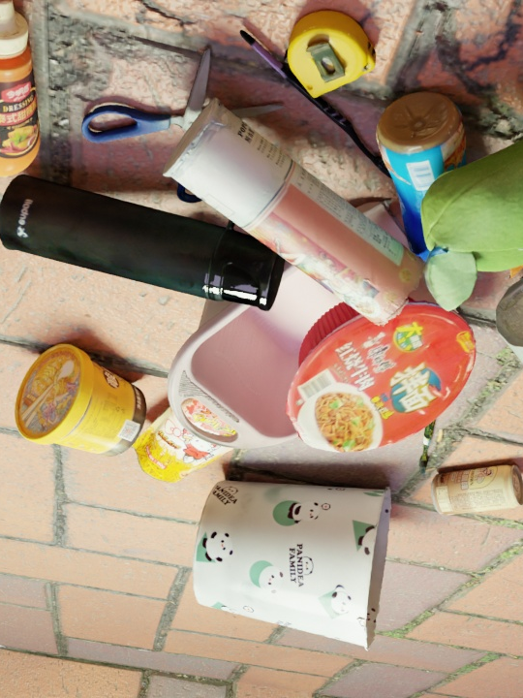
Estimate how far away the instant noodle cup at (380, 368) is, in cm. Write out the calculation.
Edges: (294, 375), (470, 374)
Physical size across the line of sight ≈ 17.1 cm
Size in the image = √((470 − 294)² + (375 − 374)²) = 176 px
Focal length ≈ 890 px
Distance = focal length × physical size ÷ size in the image = 890 × 17.1 ÷ 176 = 86.5 cm
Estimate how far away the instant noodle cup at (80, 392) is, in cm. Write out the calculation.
Edges: (15, 403), (146, 403)
Physical size across the line of sight ≈ 15.5 cm
Size in the image = 146 − 15 = 131 px
Distance = focal length × physical size ÷ size in the image = 890 × 15.5 ÷ 131 = 105.3 cm
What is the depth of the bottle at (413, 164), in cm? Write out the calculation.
Edges: (382, 114), (425, 255)
Physical size across the line of sight ≈ 12.3 cm
Size in the image = √((425 − 382)² + (255 − 114)²) = 147 px
Distance = focal length × physical size ÷ size in the image = 890 × 12.3 ÷ 147 = 74.5 cm
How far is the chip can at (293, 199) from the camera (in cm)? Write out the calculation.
Edges: (184, 133), (409, 294)
Physical size across the line of sight ≈ 22.1 cm
Size in the image = √((409 − 184)² + (294 − 133)²) = 277 px
Distance = focal length × physical size ÷ size in the image = 890 × 22.1 ÷ 277 = 71.0 cm
